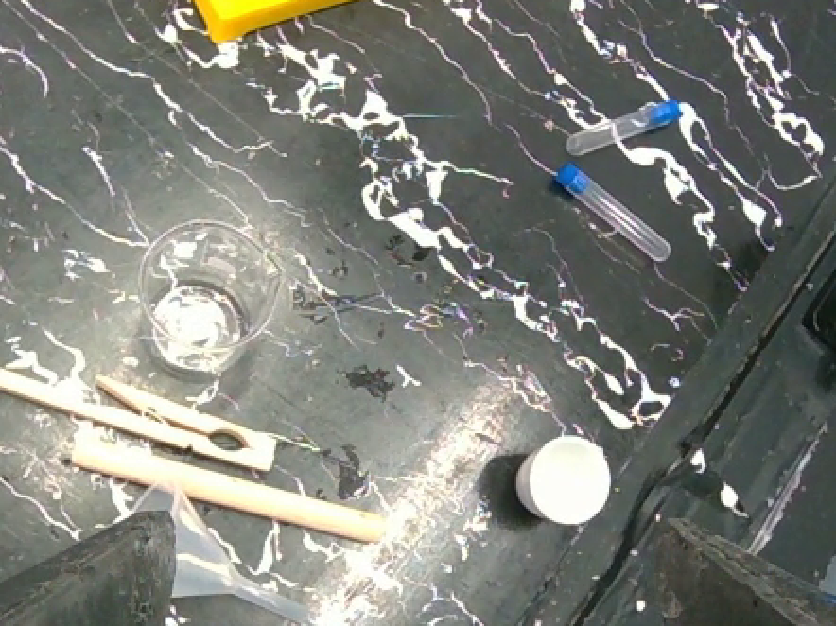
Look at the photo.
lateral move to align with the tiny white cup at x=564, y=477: 7.4 cm right
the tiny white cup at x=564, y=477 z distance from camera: 42.0 cm
